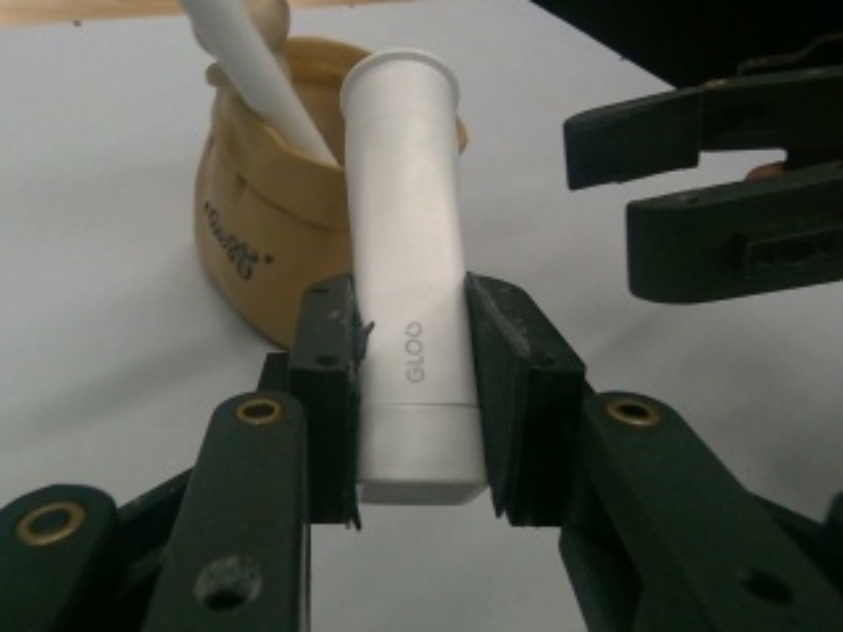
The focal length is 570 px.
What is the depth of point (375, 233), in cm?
9.3
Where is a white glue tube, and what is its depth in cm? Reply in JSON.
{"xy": [422, 467], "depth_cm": 8.0}
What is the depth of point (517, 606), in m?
0.157
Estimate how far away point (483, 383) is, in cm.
8.3
